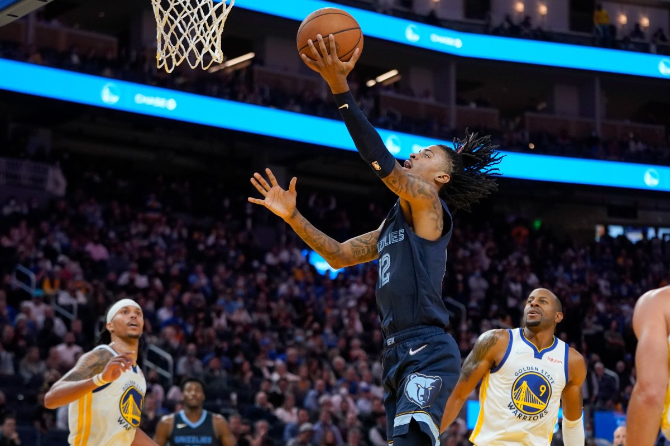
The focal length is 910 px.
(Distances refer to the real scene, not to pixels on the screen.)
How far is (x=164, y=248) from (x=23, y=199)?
3636 millimetres

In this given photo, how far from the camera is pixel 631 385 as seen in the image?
56.5 ft

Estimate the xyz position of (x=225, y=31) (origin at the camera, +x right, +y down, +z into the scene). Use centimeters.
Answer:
(-291, -508, 2400)

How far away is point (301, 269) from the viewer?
731 inches

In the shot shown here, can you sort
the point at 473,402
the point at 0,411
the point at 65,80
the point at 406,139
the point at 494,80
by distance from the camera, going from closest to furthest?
the point at 0,411 → the point at 473,402 → the point at 65,80 → the point at 406,139 → the point at 494,80

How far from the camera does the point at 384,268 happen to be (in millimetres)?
4594

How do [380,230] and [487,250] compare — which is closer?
[380,230]

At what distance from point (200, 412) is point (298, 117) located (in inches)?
538

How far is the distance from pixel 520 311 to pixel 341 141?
19.2 ft

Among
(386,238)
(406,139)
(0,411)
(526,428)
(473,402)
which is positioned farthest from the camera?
(406,139)

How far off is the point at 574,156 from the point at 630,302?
4846 mm

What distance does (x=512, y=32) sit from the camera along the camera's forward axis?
85.9ft

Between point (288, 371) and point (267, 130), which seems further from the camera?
point (267, 130)

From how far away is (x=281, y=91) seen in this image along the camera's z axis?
2153 centimetres

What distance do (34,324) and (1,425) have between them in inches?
133

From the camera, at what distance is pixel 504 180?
78.7ft

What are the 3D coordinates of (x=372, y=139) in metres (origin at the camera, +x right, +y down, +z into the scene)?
(0.17, -0.39, 4.24)

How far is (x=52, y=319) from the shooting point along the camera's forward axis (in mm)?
12648

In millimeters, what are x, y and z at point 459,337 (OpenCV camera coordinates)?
(2399, 2211, 17406)

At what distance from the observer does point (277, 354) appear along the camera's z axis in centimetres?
1487

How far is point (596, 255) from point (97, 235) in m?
14.2

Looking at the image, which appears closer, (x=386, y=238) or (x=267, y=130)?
(x=386, y=238)

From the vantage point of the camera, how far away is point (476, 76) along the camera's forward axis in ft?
92.2
